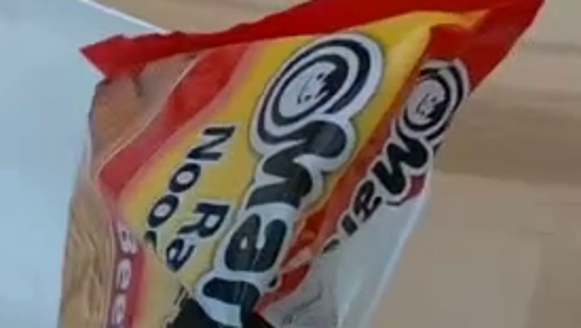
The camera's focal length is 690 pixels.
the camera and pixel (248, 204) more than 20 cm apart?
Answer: Nope
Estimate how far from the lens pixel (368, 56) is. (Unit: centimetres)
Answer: 10.3 cm
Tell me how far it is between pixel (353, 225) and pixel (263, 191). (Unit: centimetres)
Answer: 1.9 cm
